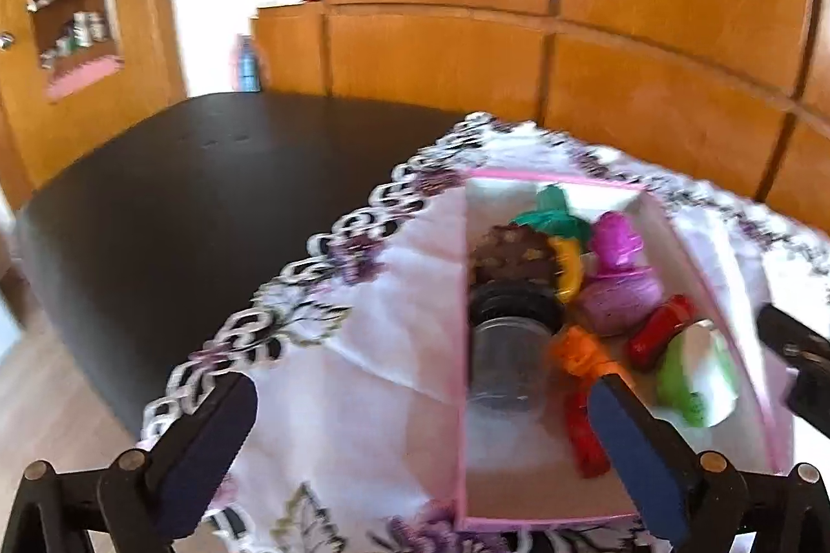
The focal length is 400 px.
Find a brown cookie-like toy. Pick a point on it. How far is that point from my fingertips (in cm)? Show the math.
Where the fingertips would meet: at (420, 361), depth: about 13.1 cm
Brown cookie-like toy: at (512, 251), depth: about 24.0 cm
Forward = object depth - fingertip depth = 24.0 - 13.1 = 10.9 cm
Right of the fingertips: about 5.6 cm
Down from the fingertips: about -3.9 cm
Distance = sqrt(forward^2 + right^2 + down^2) = sqrt(10.9^2 + 5.6^2 + (-3.9)^2) = 12.9 cm
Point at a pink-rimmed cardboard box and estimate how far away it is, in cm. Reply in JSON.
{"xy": [519, 479], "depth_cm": 17.7}
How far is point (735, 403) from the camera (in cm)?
18.6
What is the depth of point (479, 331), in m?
0.21
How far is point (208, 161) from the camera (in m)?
0.47
